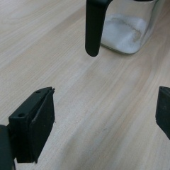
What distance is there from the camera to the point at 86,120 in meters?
0.143

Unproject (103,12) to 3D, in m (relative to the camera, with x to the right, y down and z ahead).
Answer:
(0.015, -0.058, 0.122)

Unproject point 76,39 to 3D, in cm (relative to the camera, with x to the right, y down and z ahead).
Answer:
(-1.1, -6.1, 20.6)

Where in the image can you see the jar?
[127,24]

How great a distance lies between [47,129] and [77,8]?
0.222 m

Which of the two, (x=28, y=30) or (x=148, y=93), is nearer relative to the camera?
(x=148, y=93)

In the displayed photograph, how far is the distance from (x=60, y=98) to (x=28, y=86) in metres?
0.039

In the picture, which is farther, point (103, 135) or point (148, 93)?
point (148, 93)

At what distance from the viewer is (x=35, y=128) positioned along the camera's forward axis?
0.223ft

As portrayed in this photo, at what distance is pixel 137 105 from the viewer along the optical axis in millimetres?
149

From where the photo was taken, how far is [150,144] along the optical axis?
12.8 centimetres

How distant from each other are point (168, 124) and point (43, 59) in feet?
0.493

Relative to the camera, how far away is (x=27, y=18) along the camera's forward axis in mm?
235

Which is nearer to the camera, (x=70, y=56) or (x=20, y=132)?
(x=20, y=132)

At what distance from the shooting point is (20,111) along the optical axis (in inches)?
2.67

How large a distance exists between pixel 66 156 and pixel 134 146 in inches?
2.26

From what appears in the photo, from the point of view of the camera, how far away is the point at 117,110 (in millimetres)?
147

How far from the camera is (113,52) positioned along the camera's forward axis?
192mm
